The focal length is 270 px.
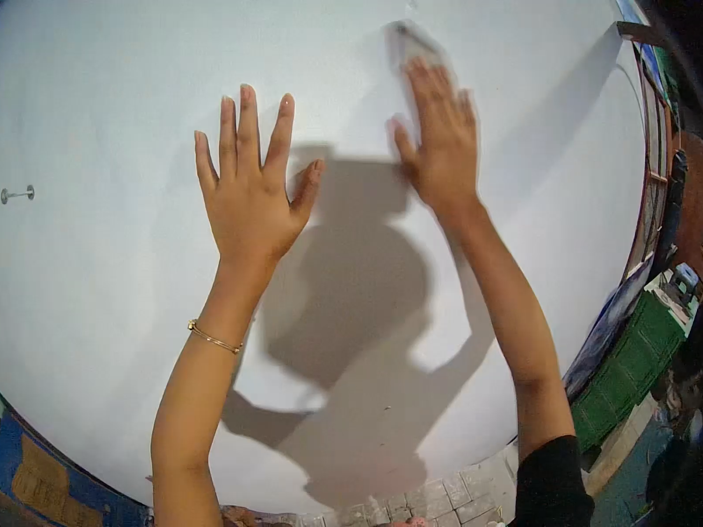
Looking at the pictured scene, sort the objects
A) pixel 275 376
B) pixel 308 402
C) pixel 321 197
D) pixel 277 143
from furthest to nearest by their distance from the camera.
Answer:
1. pixel 308 402
2. pixel 275 376
3. pixel 321 197
4. pixel 277 143

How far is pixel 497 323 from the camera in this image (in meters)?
0.280

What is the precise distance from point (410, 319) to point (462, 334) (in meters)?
0.126

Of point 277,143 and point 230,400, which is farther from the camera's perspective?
point 230,400

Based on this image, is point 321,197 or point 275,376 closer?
point 321,197

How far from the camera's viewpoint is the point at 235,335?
0.725 feet

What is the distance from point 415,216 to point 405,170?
5.2cm

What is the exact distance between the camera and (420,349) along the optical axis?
0.407m

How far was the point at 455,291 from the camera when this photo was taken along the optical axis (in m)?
0.361

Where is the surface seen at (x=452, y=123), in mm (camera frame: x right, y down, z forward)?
(103, -135, 226)

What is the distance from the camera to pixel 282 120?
20.6 cm

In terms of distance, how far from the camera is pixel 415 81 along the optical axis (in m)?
0.211

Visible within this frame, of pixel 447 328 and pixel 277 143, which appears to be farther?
pixel 447 328

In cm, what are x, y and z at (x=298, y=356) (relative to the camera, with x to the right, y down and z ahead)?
(-7.1, 12.8, 35.2)

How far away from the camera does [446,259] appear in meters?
0.328

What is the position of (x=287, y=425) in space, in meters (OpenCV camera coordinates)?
(-0.111, 0.304, 0.428)

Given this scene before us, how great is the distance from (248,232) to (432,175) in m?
0.178

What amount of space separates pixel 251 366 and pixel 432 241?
29.3 centimetres

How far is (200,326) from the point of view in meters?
0.217

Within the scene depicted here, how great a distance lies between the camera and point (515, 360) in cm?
26.4

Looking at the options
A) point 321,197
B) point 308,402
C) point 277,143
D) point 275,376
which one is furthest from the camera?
point 308,402

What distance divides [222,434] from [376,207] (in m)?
0.486

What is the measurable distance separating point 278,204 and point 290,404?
1.119 ft
